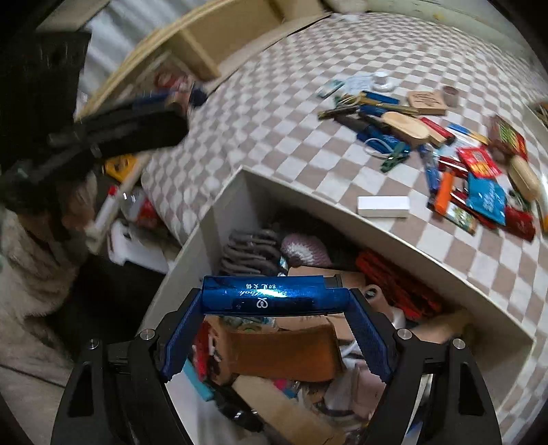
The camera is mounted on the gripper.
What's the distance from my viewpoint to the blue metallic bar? Estimated at 108 millimeters.
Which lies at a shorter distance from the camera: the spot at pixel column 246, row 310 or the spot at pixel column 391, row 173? The spot at pixel column 246, row 310 is in front.
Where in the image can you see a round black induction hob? The camera can't see the round black induction hob from here.
